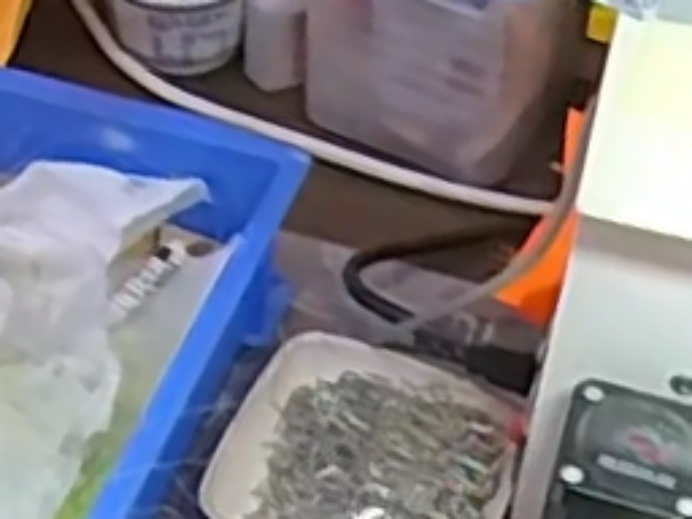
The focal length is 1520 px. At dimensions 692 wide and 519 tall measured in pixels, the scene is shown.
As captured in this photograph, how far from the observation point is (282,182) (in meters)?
0.560

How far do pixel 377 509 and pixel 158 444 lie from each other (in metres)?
0.088

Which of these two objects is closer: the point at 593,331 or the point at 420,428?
the point at 593,331

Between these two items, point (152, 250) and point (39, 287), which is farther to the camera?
point (152, 250)

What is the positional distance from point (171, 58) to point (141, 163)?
0.380 feet

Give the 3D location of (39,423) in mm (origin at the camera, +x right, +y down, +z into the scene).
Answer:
(-105, 56, 514)

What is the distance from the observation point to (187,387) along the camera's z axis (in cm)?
49.3

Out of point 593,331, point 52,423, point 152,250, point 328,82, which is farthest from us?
point 328,82

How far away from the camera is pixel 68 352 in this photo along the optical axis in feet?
1.750

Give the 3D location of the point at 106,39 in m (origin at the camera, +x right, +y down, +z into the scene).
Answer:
(-0.115, -0.106, 0.727)

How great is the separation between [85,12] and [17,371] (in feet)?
0.860

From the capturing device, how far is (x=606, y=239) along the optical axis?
43.2 cm

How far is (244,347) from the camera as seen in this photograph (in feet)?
1.923

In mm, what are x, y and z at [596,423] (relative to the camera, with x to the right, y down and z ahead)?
(70, 46, 439)

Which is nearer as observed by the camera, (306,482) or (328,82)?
(306,482)

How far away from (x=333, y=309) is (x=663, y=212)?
0.263m

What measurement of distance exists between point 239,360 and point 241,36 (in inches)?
7.30

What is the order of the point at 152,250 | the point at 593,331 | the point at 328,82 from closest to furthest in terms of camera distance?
the point at 593,331, the point at 152,250, the point at 328,82

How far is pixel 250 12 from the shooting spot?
691 millimetres

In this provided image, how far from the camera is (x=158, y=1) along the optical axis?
68.4 cm

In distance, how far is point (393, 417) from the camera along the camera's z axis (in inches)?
21.68

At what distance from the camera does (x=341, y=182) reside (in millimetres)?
672

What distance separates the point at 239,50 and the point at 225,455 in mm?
250
